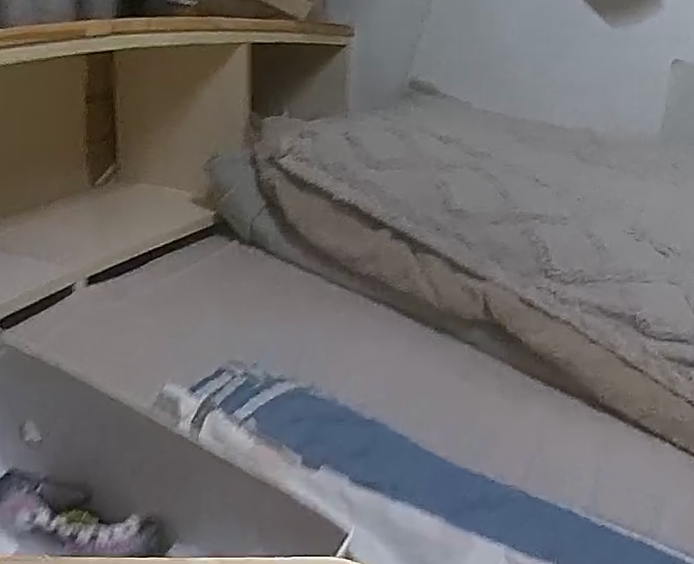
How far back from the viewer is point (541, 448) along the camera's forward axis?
0.607m

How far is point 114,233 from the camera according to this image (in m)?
0.812

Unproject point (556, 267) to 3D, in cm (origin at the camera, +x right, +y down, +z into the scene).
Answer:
(24.8, -2.9, 74.8)

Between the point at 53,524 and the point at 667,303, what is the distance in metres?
0.676

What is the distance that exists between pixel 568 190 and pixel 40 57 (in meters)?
0.622

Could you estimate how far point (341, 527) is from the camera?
301 millimetres

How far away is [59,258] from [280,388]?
337mm

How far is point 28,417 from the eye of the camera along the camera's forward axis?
38.2 cm

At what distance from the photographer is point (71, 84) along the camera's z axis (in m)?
0.910

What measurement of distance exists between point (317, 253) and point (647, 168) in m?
0.497

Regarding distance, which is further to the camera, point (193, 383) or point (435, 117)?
point (435, 117)

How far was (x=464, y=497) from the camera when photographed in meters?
0.484

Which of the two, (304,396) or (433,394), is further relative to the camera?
(433,394)

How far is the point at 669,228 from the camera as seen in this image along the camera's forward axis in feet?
2.518

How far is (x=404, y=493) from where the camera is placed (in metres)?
0.473

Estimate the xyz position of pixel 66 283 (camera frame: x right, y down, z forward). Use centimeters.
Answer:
(-30.6, -0.7, 67.8)

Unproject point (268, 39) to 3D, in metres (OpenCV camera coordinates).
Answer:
(-0.093, -0.361, 0.919)

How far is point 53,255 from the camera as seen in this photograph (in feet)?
2.394

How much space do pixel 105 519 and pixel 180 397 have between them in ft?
0.423

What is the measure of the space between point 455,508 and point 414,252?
37.5 cm

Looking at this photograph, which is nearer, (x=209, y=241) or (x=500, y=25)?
(x=209, y=241)

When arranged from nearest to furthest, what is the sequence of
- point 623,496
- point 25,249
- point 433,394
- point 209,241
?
point 623,496 → point 433,394 → point 25,249 → point 209,241

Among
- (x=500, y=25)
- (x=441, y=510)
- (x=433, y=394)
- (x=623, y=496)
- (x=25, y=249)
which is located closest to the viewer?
(x=441, y=510)
